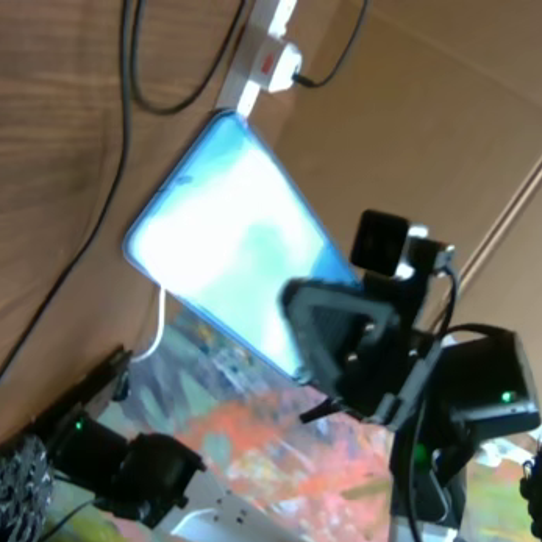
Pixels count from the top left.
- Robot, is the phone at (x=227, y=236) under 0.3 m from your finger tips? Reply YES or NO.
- YES.
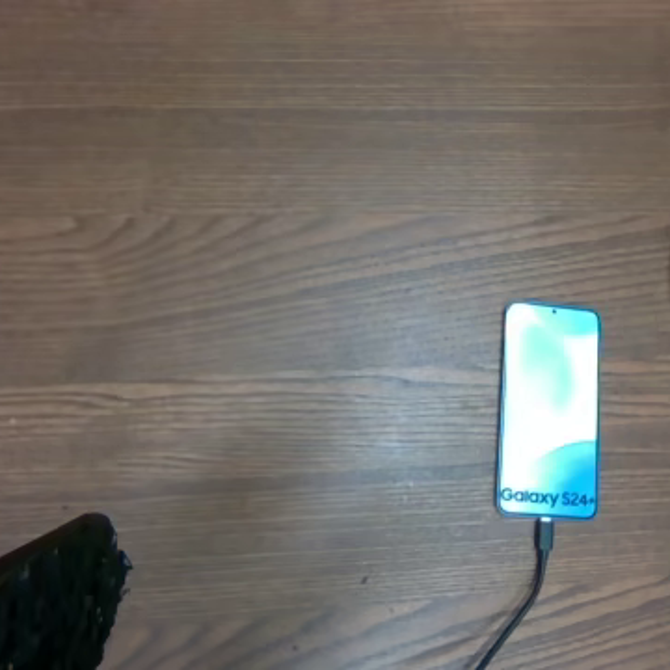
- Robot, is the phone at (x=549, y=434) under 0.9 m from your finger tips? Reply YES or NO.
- YES.
